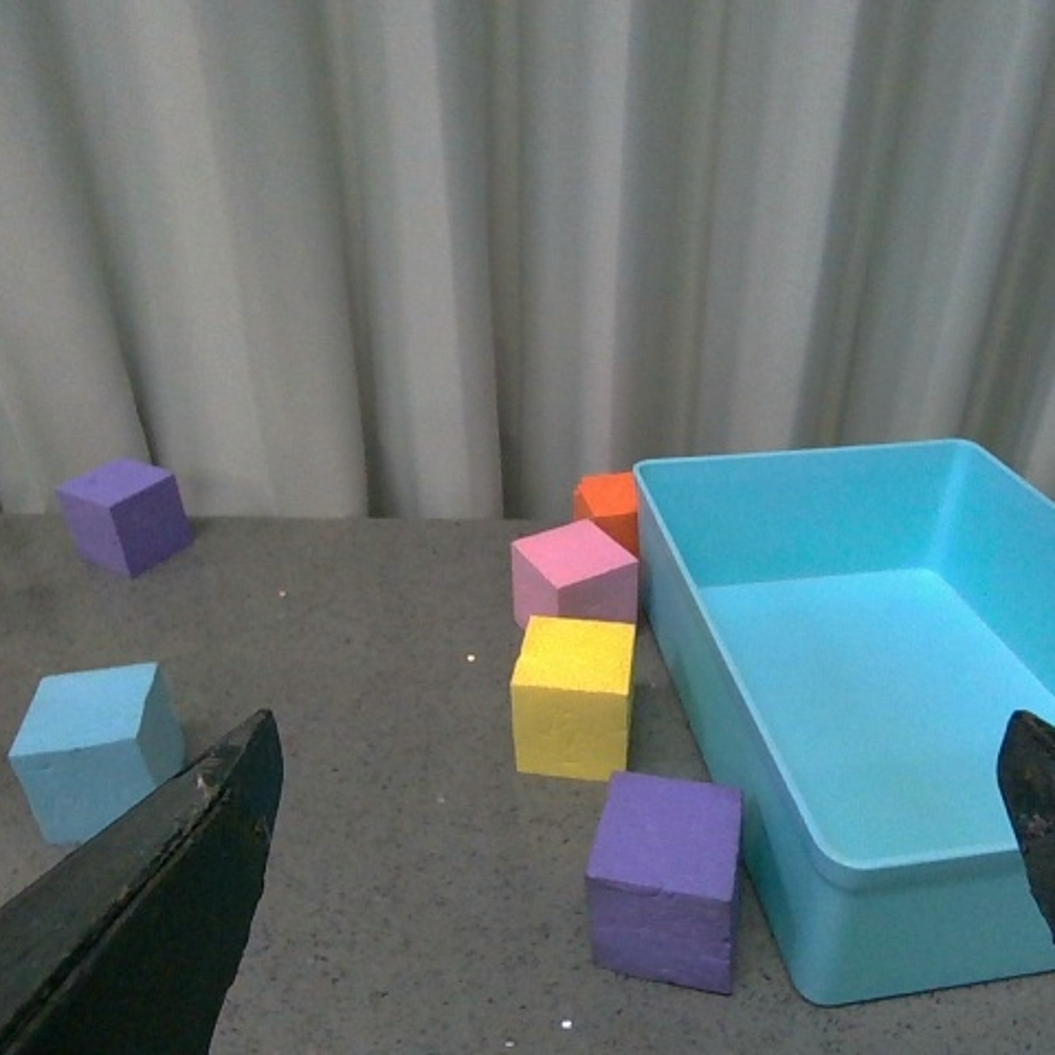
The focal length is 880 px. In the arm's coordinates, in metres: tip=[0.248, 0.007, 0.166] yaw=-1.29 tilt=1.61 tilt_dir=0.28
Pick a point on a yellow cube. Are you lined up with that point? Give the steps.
Yellow cube: at (572, 682)
Where the gripper would land if it went straight down: below the picture
Gap right in the picture: about -0.003 m
Gap up in the picture: about 0.270 m
Picture right, in the arm's axes = (cos(yaw), sin(yaw)) = (cos(-1.29), sin(-1.29)) = (0.277, -0.961)
Picture up, in the arm's axes = (-sin(yaw), cos(yaw)) = (0.961, 0.277)
Move = gap right * picture right + gap up * picture up = -0.003 * (0.277, -0.961) + 0.270 * (0.961, 0.277) = (0.259, 0.078) m
Target = tip + move = (0.248, 0.007) + (0.259, 0.078) = (0.507, 0.085) m
Distance to move = sqrt(0.259^2 + 0.078^2) = 0.270 m
Lined up (within 0.02 m)? 0.270 >= 0.02, so no
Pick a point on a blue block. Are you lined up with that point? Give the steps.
Blue block: at (97, 741)
Where the gripper would land if it went straight down: below the picture
Gap right in the picture: about -0.225 m
Gap up in the picture: about 0.234 m
Picture right, in the arm's axes = (cos(yaw), sin(yaw)) = (cos(-1.29), sin(-1.29)) = (0.277, -0.961)
Picture up, in the arm's axes = (-sin(yaw), cos(yaw)) = (0.961, 0.277)
Move = gap right * picture right + gap up * picture up = -0.225 * (0.277, -0.961) + 0.234 * (0.961, 0.277) = (0.163, 0.281) m
Target = tip + move = (0.248, 0.007) + (0.163, 0.281) = (0.411, 0.288) m
Distance to move = sqrt(0.163^2 + 0.281^2) = 0.325 m
Lined up (within 0.02 m)? 0.325 >= 0.02, so no
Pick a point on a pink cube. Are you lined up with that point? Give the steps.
Pink cube: at (572, 572)
Where the gripper would land if it went straight down: below the picture
Gap right in the picture: about -0.002 m
Gap up in the picture: about 0.377 m
Picture right, in the arm's axes = (cos(yaw), sin(yaw)) = (cos(-1.29), sin(-1.29)) = (0.277, -0.961)
Picture up, in the arm's axes = (-sin(yaw), cos(yaw)) = (0.961, 0.277)
Move = gap right * picture right + gap up * picture up = -0.002 * (0.277, -0.961) + 0.377 * (0.961, 0.277) = (0.362, 0.106) m
Target = tip + move = (0.248, 0.007) + (0.362, 0.106) = (0.610, 0.113) m
Distance to move = sqrt(0.362^2 + 0.106^2) = 0.377 m
Lined up (within 0.02 m)? 0.377 >= 0.02, so no
